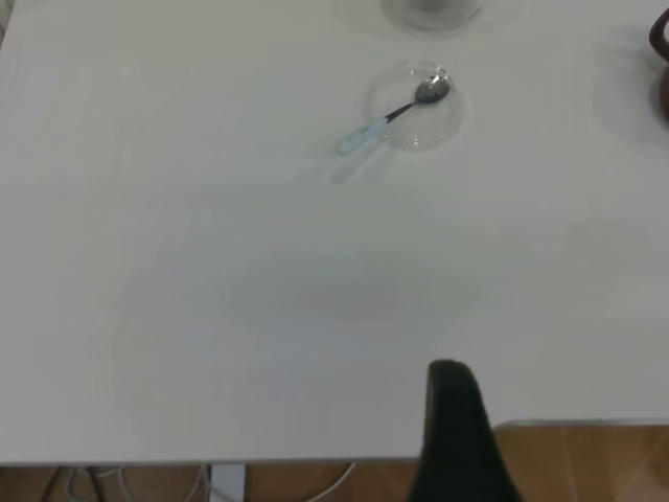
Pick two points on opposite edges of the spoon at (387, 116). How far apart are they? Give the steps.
True span ≈ 12.0 cm
Endpoints: (337, 147), (447, 81)
Apparent span = √((447 - 337)² + (147 - 81)²) = 128 px
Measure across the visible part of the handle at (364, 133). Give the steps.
True span ≈ 5.1 cm
Endpoints: (338, 151), (386, 120)
Apparent span = √((386 - 338)² + (151 - 120)²) = 57 px
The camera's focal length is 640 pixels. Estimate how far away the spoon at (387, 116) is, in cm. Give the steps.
Distance from the camera = focal length · true span / apparent span = 640 · 12.0 / 128 = 60.0 cm
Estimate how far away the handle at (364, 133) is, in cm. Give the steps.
Distance from the camera = focal length · true span / apparent span = 640 · 5.1 / 57 = 57.3 cm
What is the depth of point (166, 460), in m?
0.447
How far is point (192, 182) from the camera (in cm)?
54.1
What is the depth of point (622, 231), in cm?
52.1
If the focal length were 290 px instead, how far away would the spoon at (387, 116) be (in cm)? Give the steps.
Distance from the camera = focal length · true span / apparent span = 290 · 12.0 / 128 = 27.2 cm
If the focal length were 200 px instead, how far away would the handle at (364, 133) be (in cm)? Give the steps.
Distance from the camera = focal length · true span / apparent span = 200 · 5.1 / 57 = 17.9 cm
